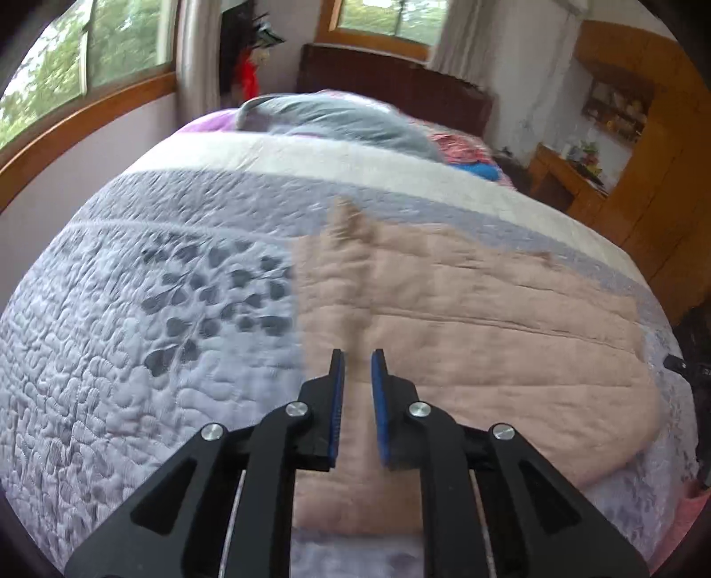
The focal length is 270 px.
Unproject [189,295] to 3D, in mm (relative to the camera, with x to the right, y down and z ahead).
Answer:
(-158, 2, 224)

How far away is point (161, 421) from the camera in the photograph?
15.0 cm

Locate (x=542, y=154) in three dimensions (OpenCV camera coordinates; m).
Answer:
(1.914, -1.442, 2.080)

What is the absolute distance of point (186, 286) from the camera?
0.753 ft

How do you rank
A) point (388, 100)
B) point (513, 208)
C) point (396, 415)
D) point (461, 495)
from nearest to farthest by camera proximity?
point (461, 495) → point (396, 415) → point (513, 208) → point (388, 100)

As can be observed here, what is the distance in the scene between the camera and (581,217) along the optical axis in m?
1.639

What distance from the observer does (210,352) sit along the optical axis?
19.6 cm

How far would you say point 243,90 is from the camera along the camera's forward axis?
145.2cm

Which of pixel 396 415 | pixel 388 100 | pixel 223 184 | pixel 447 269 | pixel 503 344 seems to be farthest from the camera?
pixel 388 100

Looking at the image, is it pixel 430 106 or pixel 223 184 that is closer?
pixel 223 184

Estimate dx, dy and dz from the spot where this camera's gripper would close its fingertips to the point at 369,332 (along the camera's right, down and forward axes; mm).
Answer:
(9, -8, 51)

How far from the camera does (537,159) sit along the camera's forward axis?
85.44 inches

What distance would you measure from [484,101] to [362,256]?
2.684m

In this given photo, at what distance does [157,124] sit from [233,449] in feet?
5.670

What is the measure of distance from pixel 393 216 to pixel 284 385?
0.858 feet

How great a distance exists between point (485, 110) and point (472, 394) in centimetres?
275.6

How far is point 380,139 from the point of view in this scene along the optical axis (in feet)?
2.348

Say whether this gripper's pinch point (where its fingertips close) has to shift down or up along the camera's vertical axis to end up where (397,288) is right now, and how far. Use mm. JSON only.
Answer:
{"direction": "up", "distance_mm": 38}

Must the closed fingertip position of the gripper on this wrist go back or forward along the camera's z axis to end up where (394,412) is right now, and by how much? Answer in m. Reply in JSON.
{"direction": "back", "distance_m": 0.050}

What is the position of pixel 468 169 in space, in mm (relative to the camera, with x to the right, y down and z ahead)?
(603, -672, 1292)

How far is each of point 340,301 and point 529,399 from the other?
0.156m

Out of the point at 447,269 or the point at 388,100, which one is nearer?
the point at 447,269

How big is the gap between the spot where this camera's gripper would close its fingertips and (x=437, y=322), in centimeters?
8.9

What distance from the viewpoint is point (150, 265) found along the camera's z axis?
235mm

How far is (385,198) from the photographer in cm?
38.8

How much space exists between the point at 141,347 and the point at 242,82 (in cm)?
208.1

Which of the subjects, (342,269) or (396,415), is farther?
(342,269)
